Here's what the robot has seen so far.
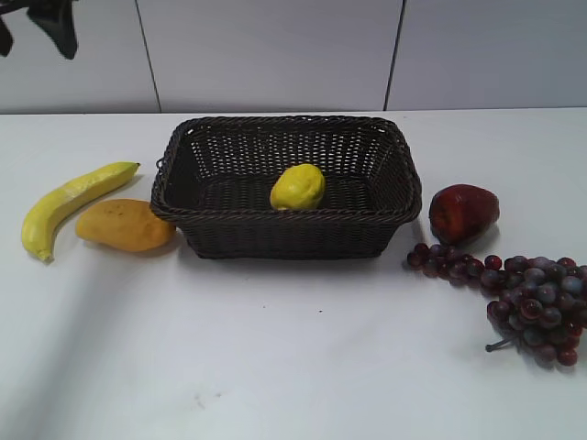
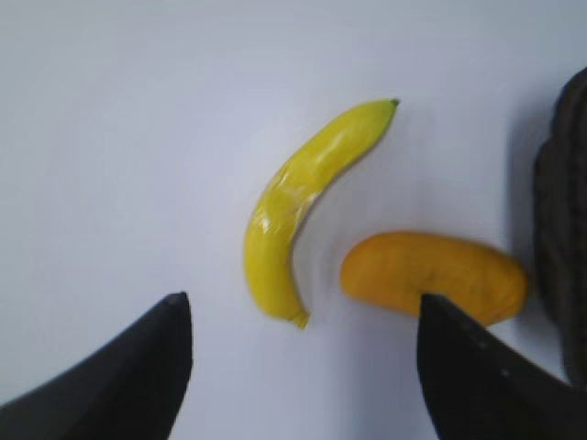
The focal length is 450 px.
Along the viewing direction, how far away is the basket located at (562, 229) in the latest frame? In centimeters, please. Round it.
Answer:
28
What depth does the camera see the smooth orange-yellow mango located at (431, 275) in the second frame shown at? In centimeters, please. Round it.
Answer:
30
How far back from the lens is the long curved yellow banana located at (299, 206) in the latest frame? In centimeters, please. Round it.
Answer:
30
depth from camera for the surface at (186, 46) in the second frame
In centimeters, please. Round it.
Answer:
33
